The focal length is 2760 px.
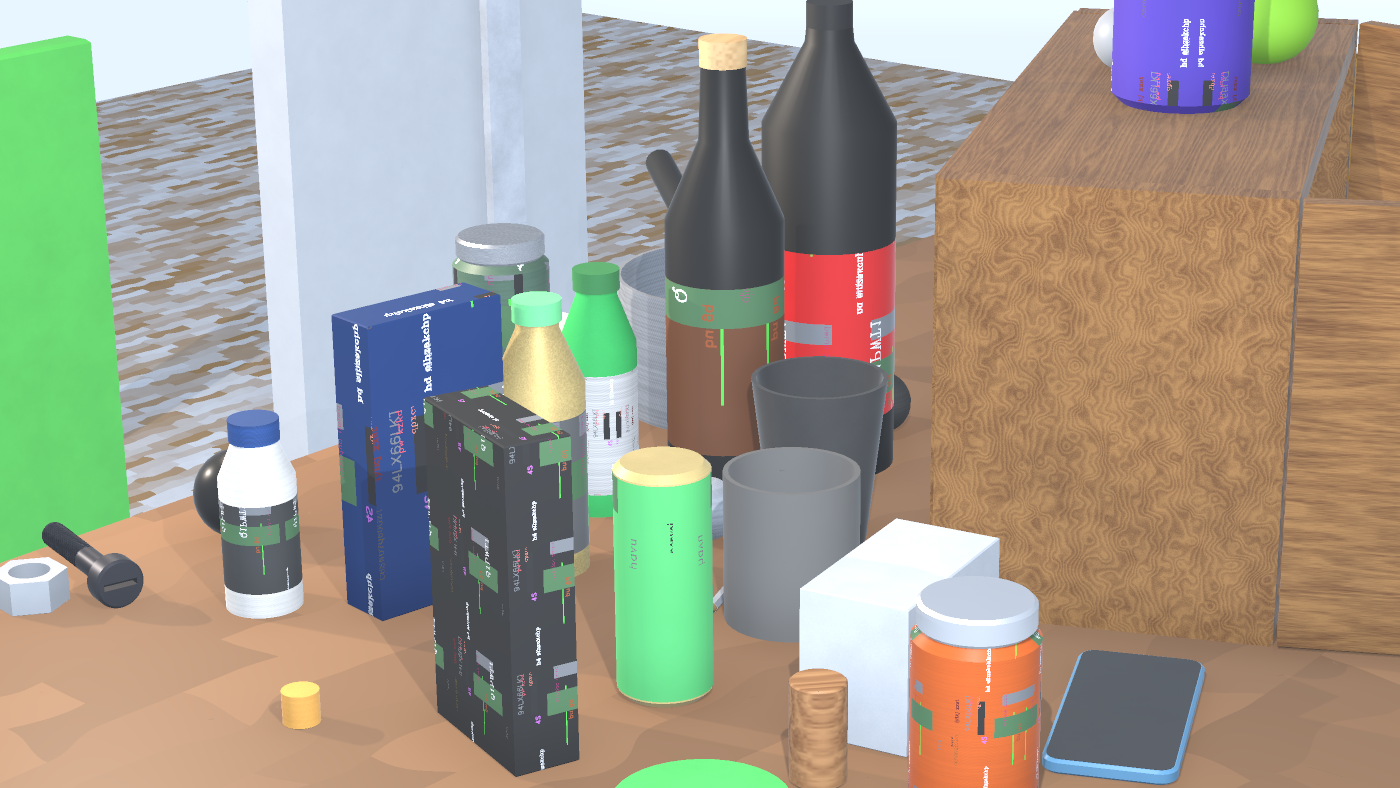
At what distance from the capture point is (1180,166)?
1.554 metres

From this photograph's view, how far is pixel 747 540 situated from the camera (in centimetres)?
156.7

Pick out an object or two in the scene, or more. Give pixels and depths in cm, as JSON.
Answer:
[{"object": "bottle", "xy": [604, 375], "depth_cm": 173.6}, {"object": "cap", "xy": [300, 705], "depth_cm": 147.1}]

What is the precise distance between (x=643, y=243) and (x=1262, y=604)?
4.083 metres

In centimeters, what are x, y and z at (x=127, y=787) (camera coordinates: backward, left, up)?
(-141.3, 29.3, -20.1)

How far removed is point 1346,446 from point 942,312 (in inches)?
9.21

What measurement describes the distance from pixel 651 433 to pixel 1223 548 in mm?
493

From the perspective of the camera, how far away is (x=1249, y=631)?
156.5cm

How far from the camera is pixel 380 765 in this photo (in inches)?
56.45

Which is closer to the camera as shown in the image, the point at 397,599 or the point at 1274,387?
the point at 1274,387

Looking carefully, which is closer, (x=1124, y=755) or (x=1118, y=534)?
(x=1124, y=755)

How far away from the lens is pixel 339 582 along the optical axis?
1669mm

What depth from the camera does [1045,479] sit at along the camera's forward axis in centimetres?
157.1

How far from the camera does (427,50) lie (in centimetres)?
395.7

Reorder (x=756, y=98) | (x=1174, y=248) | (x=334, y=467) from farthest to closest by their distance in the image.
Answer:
(x=756, y=98), (x=334, y=467), (x=1174, y=248)

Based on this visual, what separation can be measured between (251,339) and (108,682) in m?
3.519

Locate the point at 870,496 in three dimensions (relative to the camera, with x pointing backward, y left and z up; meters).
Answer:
(-1.712, -0.106, -0.063)

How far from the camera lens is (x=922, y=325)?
84.61 inches
